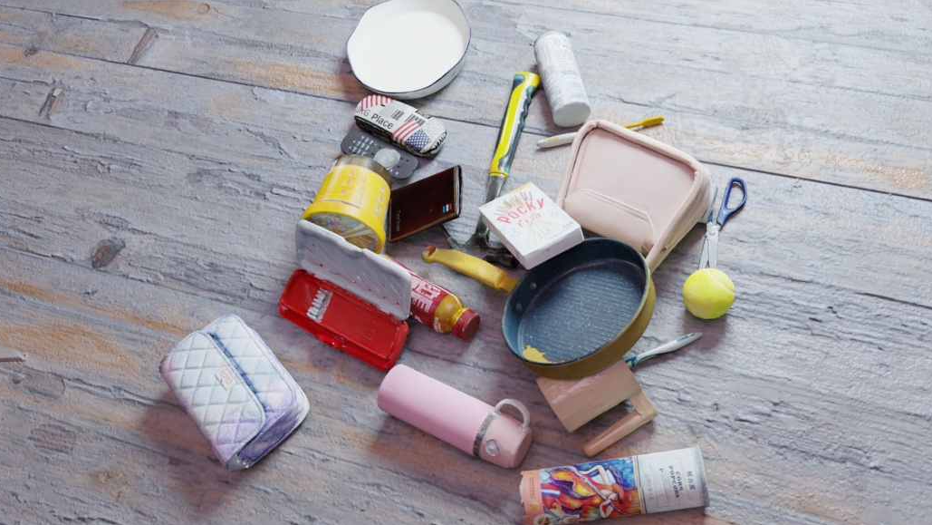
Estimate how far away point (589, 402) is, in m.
0.980
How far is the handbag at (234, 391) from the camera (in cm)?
111.9
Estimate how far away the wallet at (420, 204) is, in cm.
119.7
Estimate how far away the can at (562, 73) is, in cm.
125.1
